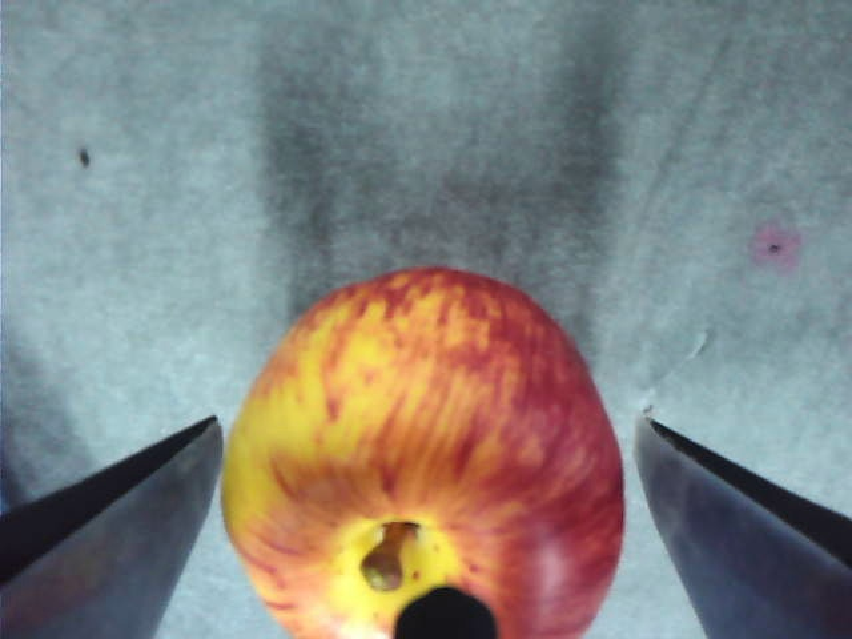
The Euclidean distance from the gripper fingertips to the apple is 4.9 centimetres.
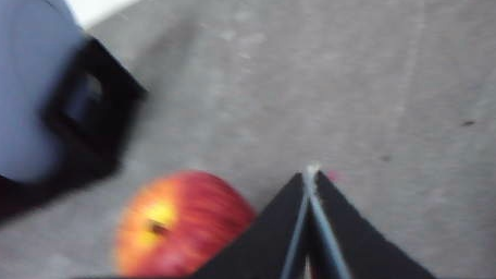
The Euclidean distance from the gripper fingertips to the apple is 12.5 centimetres.
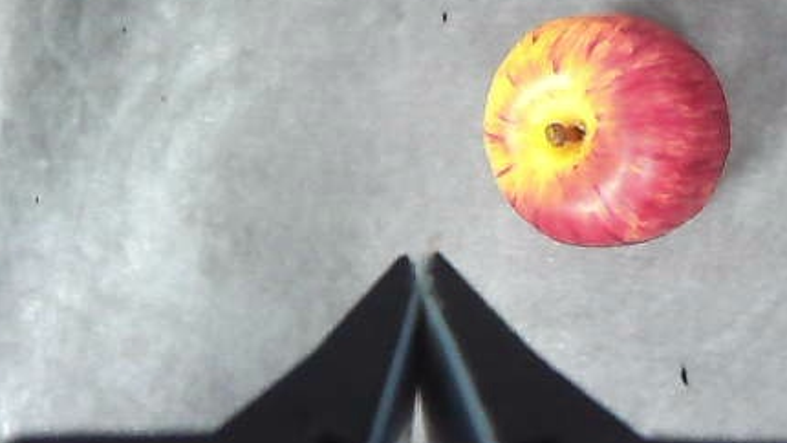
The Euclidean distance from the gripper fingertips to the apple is 11.6 centimetres.
